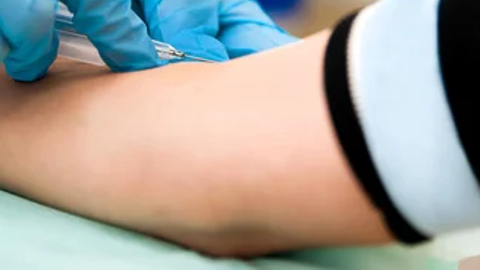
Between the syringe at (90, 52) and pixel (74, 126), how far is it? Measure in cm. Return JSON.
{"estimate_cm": 4.7}
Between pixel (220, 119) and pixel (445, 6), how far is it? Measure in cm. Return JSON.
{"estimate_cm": 10.6}
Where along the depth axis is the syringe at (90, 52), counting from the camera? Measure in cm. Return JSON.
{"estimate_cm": 58.4}
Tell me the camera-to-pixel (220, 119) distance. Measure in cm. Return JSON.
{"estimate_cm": 51.4}
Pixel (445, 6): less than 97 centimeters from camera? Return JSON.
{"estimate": true}
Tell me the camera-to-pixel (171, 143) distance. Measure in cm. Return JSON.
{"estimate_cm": 52.2}
